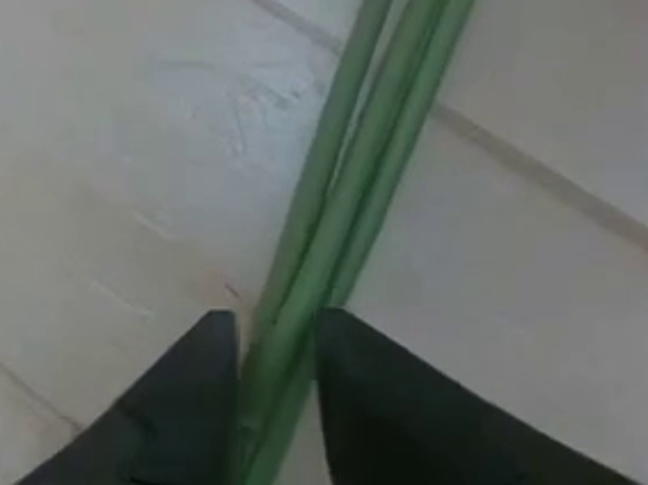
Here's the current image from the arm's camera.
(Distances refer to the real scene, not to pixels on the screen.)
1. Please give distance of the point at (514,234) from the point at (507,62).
3 cm
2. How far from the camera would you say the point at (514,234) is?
13 cm
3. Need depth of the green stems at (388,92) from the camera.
13 cm
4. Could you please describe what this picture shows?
Several long, slender green stalks or sticks lie side by side between the two dark fingers of a gripper, above a pale surface with lines across it.
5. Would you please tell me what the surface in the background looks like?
It is a pale, off-white surface that looks tiled, with darker lines and a few scuff marks.
